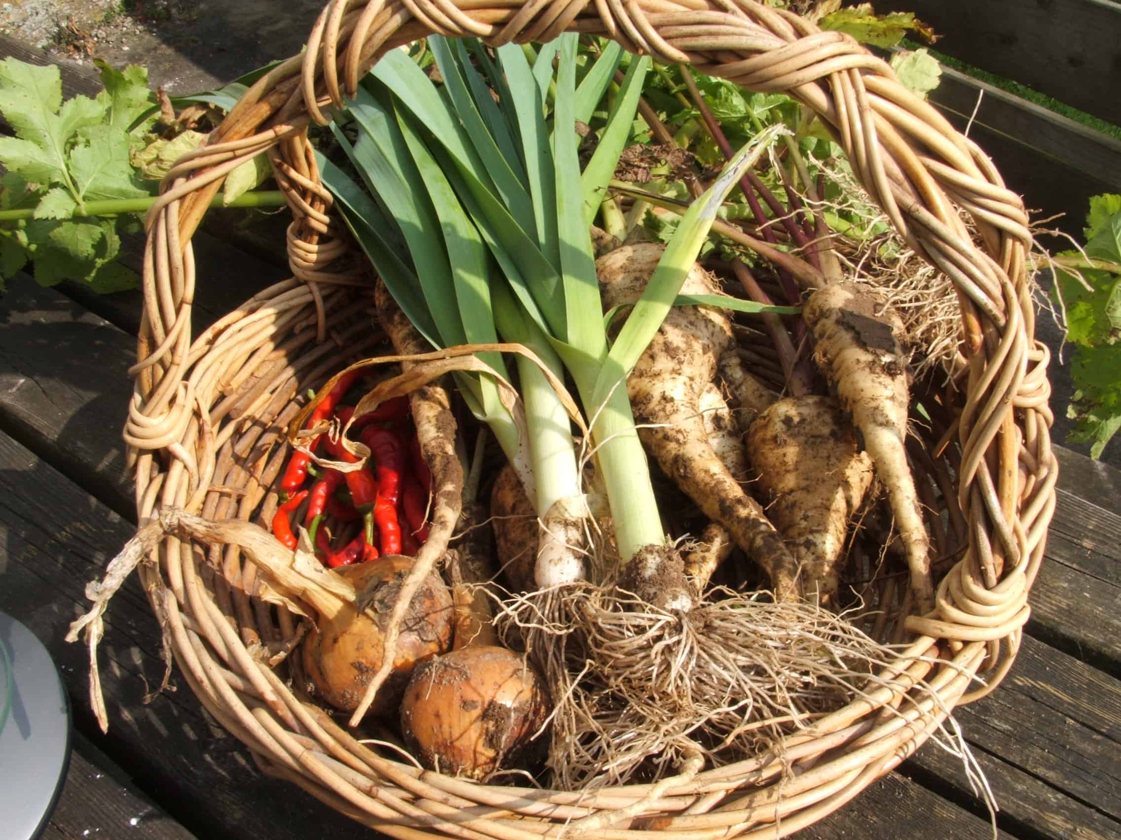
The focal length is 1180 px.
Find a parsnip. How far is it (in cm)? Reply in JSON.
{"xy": [679, 404], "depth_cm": 62.8}
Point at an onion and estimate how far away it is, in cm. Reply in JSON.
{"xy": [473, 692], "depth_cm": 51.7}
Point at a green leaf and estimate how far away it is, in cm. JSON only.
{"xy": [573, 217], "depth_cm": 61.6}
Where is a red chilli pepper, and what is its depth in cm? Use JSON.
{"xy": [316, 416], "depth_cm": 65.4}
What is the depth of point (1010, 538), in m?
0.503
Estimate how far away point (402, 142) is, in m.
0.651
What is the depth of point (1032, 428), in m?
0.522
